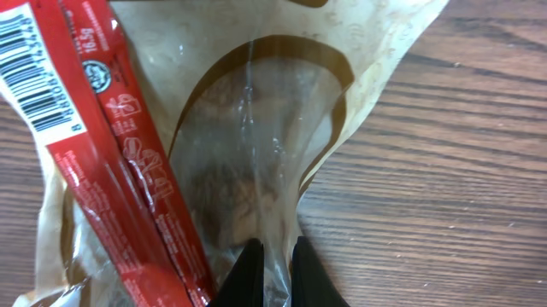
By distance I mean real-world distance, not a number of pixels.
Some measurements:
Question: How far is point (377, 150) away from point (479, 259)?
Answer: approx. 8.5 cm

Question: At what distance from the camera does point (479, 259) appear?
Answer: approx. 13.9 cm

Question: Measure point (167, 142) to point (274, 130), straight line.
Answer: approx. 4.4 cm

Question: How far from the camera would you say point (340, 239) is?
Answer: approx. 13.3 cm

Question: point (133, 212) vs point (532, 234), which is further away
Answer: point (532, 234)

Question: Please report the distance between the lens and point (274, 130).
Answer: approx. 11.3 cm

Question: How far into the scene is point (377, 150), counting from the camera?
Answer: approx. 11.6 cm

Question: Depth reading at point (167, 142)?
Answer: approx. 11.4 cm

